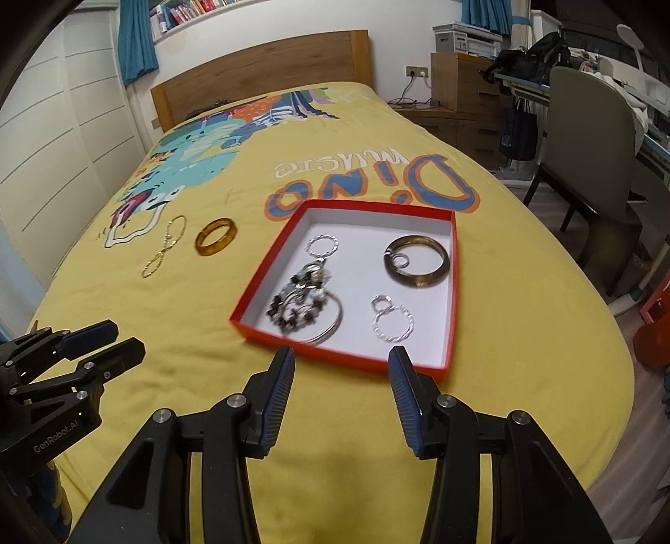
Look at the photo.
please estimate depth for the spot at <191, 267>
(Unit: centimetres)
About 33.5 centimetres.
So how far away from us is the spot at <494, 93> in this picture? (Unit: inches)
The depth is 42.5 inches.
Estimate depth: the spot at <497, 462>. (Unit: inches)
About 2.3 inches from the camera.
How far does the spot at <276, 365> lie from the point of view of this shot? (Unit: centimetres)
Estimated at 9.8 centimetres.
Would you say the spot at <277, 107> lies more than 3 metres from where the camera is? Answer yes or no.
No.
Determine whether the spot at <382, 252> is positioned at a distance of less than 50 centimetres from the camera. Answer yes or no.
Yes.
